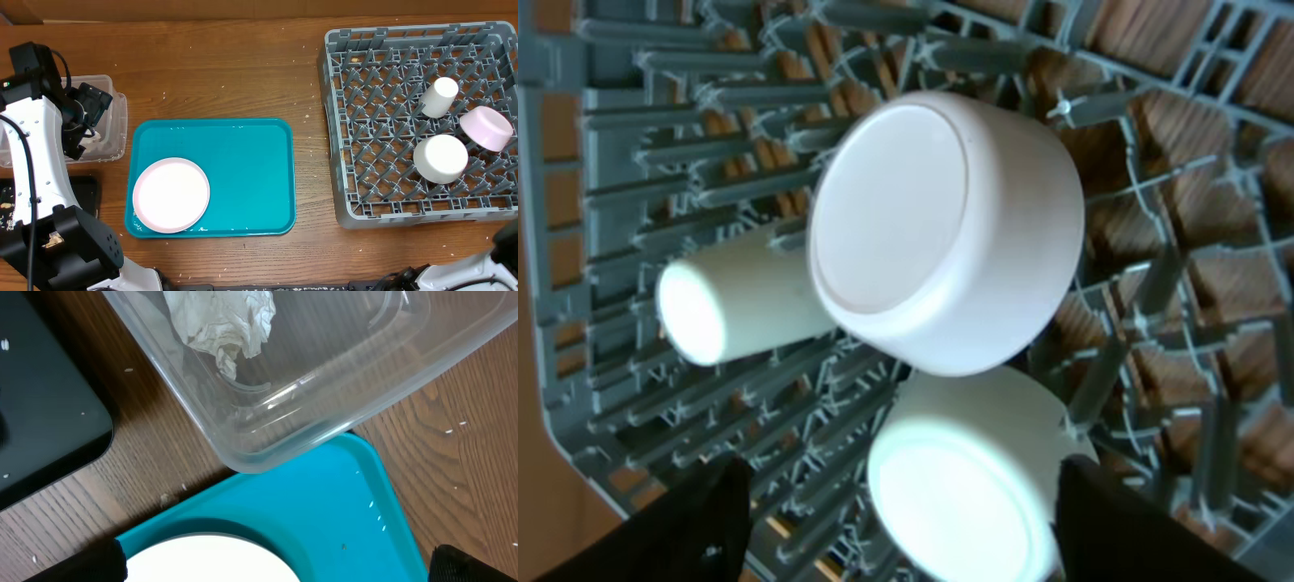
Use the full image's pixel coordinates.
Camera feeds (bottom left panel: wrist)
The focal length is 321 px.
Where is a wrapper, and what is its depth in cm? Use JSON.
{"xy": [221, 311], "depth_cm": 19.0}
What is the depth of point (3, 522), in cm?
24.9
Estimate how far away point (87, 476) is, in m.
0.25
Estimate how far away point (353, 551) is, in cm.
30.7
